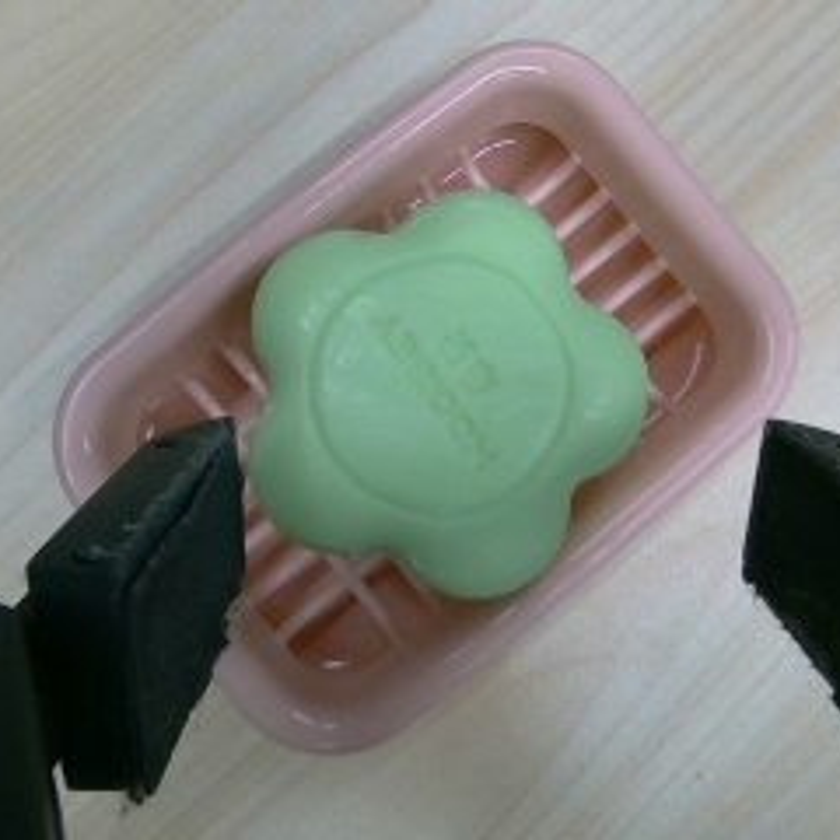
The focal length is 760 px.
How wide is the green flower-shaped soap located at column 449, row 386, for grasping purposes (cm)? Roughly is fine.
6 centimeters
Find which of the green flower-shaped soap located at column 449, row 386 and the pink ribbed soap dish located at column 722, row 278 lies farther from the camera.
the pink ribbed soap dish
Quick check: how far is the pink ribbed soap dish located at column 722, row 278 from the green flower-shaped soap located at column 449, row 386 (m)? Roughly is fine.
0.06 meters
